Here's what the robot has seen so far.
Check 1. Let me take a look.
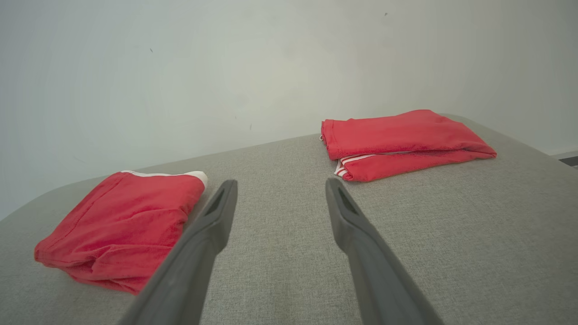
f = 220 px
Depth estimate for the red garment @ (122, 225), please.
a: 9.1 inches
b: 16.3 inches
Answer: a
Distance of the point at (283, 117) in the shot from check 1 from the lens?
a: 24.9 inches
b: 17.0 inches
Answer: a
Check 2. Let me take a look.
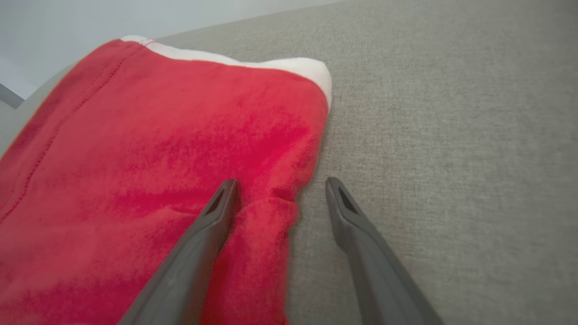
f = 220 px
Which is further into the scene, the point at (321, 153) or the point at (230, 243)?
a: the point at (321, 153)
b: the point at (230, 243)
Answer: a
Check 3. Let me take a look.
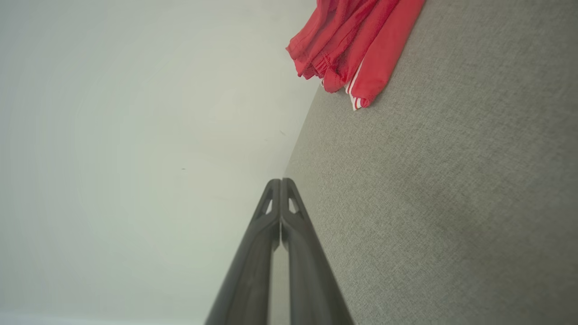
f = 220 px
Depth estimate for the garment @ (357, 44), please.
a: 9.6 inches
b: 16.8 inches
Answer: a
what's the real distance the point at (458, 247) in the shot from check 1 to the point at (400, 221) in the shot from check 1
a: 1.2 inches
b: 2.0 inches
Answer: b
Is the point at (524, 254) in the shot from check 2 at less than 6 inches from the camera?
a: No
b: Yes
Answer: b
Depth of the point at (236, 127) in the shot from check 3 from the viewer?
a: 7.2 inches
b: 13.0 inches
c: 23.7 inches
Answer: c
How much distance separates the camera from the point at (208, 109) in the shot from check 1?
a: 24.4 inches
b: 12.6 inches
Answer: a
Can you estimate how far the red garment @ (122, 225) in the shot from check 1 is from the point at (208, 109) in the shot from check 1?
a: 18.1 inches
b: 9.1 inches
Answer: a
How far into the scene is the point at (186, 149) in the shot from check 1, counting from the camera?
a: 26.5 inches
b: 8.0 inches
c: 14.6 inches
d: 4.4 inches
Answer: a
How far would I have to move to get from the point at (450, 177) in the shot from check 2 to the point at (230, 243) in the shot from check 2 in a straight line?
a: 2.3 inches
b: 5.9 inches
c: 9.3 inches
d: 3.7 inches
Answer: d
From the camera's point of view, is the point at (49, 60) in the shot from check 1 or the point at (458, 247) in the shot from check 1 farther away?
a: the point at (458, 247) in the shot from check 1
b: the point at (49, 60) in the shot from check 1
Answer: b
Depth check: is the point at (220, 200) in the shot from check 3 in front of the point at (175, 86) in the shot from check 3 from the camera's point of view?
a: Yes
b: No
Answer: b
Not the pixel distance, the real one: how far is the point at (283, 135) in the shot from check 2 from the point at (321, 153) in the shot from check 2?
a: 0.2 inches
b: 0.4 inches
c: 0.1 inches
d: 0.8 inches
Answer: d
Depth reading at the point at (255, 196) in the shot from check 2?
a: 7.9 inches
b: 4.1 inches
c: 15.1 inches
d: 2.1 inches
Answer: b
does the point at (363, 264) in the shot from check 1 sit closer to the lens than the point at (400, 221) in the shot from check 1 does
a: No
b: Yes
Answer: b
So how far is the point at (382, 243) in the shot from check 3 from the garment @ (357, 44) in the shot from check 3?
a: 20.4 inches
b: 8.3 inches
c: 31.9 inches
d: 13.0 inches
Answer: b
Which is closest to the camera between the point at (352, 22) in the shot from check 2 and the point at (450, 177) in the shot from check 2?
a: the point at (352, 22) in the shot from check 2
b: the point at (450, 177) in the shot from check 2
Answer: b
